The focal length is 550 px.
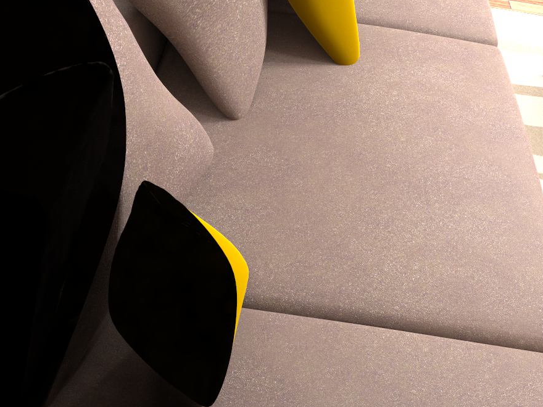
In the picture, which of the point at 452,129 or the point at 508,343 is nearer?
the point at 508,343

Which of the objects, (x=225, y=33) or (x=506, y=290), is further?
(x=225, y=33)

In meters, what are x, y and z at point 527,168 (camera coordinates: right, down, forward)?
(0.61, -0.09, 1.33)

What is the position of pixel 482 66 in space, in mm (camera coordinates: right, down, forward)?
(599, -389, 1571)

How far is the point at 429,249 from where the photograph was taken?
113cm

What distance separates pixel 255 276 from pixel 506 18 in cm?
240

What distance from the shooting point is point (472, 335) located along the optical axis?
1.05m

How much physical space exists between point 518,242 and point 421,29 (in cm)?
79

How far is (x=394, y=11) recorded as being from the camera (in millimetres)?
1696

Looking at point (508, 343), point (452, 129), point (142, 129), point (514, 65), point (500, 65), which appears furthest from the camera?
point (514, 65)

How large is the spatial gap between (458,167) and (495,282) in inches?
11.5

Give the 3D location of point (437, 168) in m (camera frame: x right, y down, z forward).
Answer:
(0.38, -0.08, 1.26)

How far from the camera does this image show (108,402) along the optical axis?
2.85ft

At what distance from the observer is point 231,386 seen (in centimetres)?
90

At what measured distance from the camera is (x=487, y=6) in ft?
5.91

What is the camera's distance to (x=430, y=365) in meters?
0.97

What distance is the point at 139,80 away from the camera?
91 centimetres

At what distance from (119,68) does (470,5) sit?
1335 mm

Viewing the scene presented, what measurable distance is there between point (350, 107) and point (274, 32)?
0.37 metres

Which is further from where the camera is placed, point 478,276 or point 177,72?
point 177,72

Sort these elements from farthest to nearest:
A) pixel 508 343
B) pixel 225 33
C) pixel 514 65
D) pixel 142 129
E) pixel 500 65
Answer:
pixel 514 65
pixel 500 65
pixel 225 33
pixel 508 343
pixel 142 129

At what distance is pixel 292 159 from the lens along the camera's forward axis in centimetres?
124

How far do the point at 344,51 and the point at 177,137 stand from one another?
627mm
